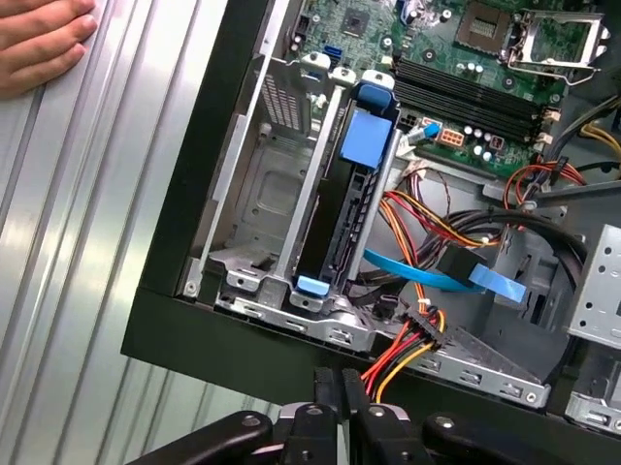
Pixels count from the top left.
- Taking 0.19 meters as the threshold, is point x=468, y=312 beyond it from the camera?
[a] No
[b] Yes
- [b]
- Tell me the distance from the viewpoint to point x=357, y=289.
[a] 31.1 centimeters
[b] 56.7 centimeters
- [a]
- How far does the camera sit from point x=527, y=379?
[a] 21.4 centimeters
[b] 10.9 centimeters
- [a]
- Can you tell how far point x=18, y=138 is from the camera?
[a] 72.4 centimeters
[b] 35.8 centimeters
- [b]
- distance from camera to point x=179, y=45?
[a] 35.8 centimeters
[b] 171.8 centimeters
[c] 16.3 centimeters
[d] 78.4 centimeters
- [a]
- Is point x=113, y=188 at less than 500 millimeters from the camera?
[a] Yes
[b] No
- [a]
